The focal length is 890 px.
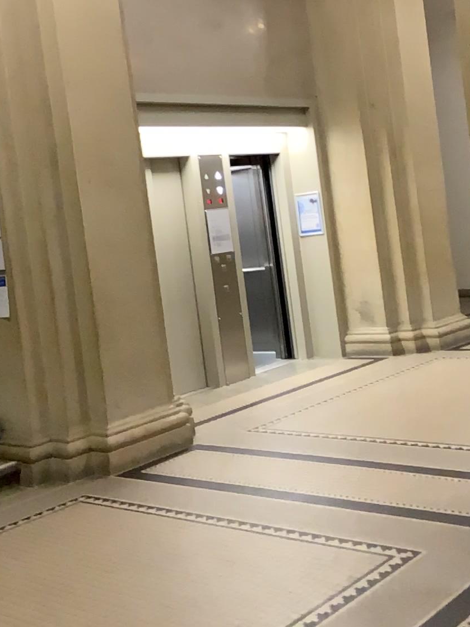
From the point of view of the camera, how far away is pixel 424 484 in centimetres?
466

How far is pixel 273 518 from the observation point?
4.49m

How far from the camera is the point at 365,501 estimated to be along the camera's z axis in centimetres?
452

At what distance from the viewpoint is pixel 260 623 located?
3.39m

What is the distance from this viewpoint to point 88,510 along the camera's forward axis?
5.06 meters

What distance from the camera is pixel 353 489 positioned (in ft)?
15.5

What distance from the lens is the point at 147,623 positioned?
354cm
